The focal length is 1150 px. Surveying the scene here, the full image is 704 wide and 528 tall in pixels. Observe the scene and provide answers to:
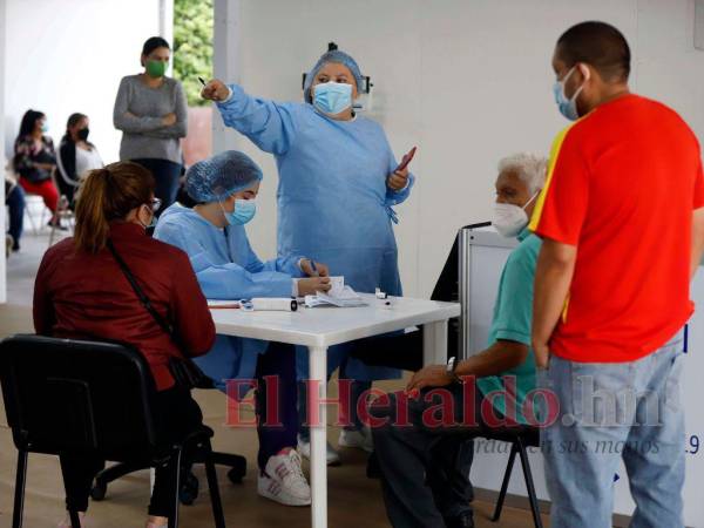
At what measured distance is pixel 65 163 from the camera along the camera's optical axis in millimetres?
8945

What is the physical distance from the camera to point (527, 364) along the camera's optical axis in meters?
2.75

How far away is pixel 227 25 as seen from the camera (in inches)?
239

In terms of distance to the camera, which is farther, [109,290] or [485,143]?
[485,143]

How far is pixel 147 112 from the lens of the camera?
6.16 meters

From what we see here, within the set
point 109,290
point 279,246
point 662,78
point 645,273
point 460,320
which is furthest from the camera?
point 662,78

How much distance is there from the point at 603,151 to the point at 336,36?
4.01 metres

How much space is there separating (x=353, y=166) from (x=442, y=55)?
183 cm

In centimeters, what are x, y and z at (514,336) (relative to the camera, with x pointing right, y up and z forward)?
(37, -16, 260)

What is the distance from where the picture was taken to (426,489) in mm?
2779

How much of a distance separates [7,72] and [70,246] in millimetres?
8760

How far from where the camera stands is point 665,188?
2.04m

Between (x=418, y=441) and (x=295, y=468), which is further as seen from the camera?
(x=295, y=468)

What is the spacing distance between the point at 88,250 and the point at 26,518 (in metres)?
1.09

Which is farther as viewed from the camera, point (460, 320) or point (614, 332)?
point (460, 320)

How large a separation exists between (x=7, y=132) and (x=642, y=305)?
9.54m

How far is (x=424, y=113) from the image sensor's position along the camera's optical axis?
564 centimetres

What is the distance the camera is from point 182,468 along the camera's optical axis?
10.6ft

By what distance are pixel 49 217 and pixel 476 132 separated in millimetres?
6893

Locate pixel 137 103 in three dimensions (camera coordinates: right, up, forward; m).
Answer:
(-1.14, 0.86, 6.14)

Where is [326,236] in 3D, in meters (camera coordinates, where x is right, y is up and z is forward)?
(-0.09, 0.09, 3.94)

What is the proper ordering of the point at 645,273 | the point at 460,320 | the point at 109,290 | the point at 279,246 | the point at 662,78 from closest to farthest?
the point at 645,273, the point at 109,290, the point at 460,320, the point at 279,246, the point at 662,78

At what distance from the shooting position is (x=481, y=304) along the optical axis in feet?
10.7
